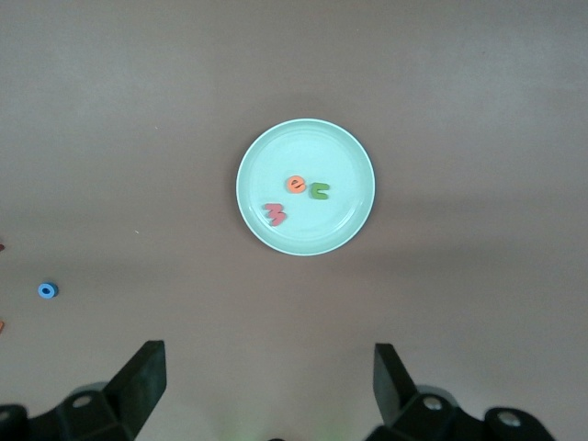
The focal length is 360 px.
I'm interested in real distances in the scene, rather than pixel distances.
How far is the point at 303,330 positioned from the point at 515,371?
390 millimetres

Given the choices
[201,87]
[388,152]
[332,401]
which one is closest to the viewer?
[201,87]

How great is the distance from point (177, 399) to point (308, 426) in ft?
0.788

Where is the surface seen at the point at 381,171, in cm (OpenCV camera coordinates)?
(12.7, -7.6, 53.1)

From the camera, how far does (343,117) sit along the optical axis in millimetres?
509

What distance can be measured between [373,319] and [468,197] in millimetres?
247

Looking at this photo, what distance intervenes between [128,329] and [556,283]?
716 millimetres

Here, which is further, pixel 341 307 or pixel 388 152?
pixel 341 307

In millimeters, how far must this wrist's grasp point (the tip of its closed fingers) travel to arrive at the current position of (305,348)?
467

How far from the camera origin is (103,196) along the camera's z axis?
1.727 feet

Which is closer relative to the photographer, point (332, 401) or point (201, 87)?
point (201, 87)

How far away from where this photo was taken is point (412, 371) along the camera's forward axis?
622mm

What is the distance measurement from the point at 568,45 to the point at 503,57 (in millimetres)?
90

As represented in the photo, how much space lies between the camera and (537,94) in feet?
1.672

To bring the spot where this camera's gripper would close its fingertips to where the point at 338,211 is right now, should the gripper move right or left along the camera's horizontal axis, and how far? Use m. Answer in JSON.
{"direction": "right", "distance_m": 0.075}

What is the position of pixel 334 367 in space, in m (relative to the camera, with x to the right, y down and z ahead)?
(0.067, 0.254, 0.615)

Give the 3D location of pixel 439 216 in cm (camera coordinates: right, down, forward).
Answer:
(22.3, -0.9, 55.1)

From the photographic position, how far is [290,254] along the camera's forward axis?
0.559m

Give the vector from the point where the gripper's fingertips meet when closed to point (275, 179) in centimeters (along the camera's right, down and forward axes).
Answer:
(-2.0, -12.2, 35.9)

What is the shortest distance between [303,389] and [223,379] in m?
0.141

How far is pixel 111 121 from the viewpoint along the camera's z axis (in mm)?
500

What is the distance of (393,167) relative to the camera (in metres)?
0.530

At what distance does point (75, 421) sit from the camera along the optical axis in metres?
0.097

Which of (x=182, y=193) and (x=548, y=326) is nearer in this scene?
(x=182, y=193)

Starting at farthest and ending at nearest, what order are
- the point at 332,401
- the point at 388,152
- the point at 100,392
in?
1. the point at 332,401
2. the point at 388,152
3. the point at 100,392

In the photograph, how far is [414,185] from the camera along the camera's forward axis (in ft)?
1.764

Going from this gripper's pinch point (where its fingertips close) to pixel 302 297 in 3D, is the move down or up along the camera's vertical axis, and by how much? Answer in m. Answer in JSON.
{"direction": "down", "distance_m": 0.063}
